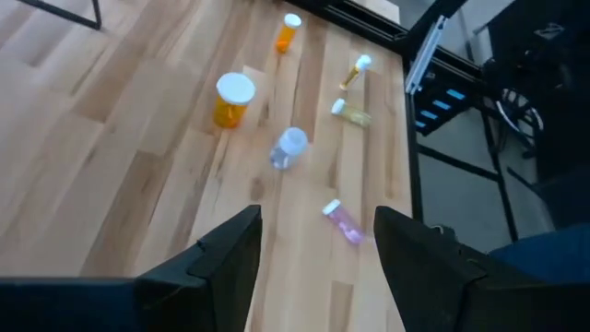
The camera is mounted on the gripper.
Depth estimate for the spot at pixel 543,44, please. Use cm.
Roughly 60.8 cm
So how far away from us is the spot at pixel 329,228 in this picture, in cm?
Roughly 40.5 cm
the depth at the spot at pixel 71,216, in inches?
Roughly 11.7 in
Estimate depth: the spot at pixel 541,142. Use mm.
Roughly 2149 mm
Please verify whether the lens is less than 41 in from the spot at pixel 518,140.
Nope
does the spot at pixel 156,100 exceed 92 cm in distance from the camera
Nope
